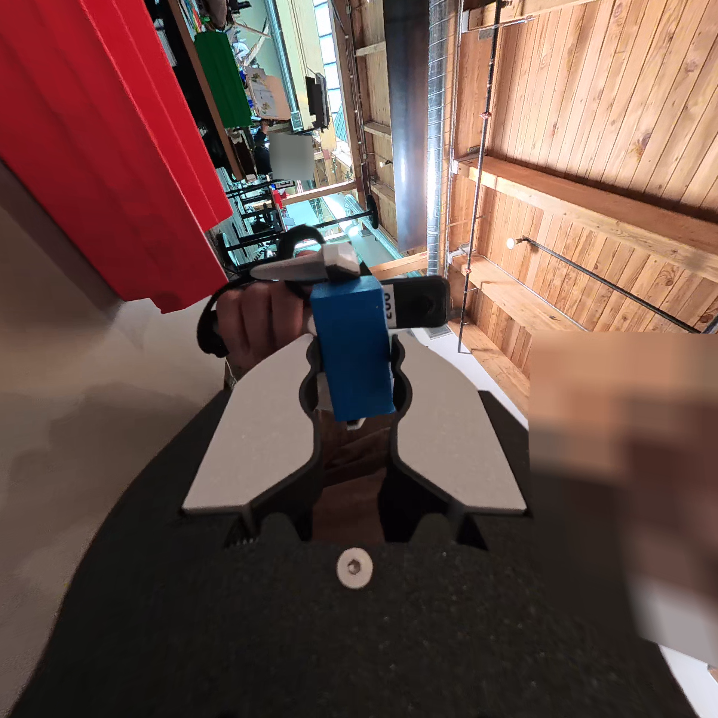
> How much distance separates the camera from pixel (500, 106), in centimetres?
around 330.6 centimetres
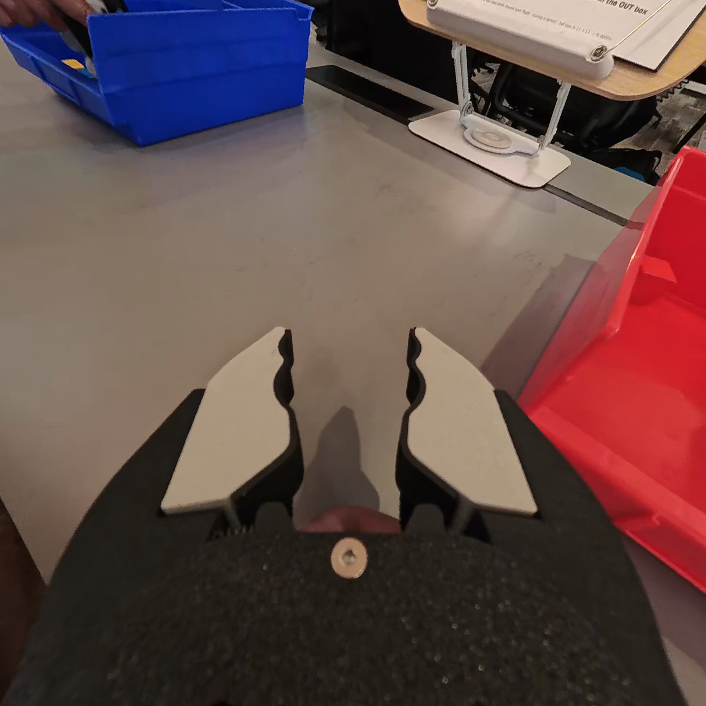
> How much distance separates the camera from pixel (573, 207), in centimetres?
around 38.4 centimetres
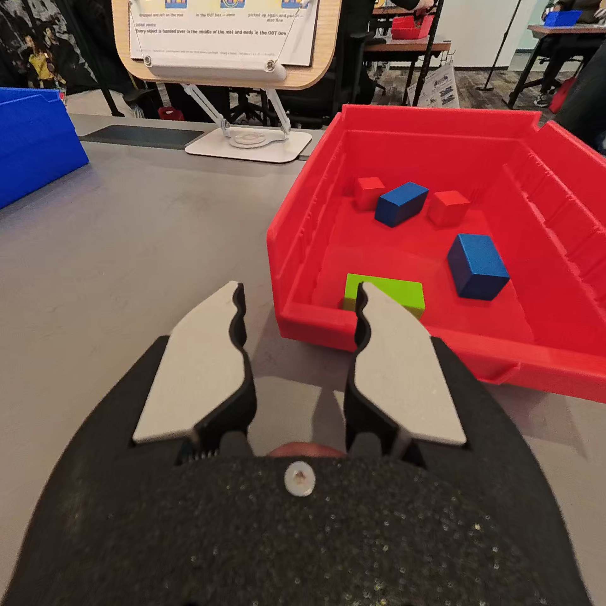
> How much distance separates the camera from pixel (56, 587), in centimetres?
around 3.8 centimetres
